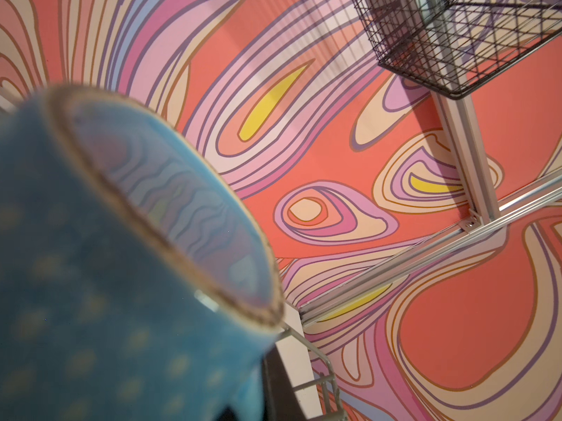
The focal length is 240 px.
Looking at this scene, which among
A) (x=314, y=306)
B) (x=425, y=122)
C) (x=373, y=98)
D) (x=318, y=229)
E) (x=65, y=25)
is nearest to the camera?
(x=65, y=25)

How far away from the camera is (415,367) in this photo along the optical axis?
48.7 cm

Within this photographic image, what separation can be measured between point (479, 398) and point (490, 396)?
0.014 metres

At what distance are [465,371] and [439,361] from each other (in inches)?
1.35

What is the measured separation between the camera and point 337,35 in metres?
0.340

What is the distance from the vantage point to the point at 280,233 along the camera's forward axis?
513 millimetres

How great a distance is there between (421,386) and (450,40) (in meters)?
0.517

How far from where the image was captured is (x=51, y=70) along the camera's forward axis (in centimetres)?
27.5

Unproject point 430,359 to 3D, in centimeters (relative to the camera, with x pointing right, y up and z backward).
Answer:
(27.2, -25.9, -48.2)

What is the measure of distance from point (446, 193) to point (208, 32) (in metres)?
0.516

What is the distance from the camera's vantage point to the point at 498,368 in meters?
0.429

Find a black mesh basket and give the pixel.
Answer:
[471, 47]

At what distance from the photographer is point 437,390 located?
452mm

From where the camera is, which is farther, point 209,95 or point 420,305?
point 420,305

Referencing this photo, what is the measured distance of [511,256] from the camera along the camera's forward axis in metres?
0.508

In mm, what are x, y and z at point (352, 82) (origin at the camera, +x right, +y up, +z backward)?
(104, 183, -378)

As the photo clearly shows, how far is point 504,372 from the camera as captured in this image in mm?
423

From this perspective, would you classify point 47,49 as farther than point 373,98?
No
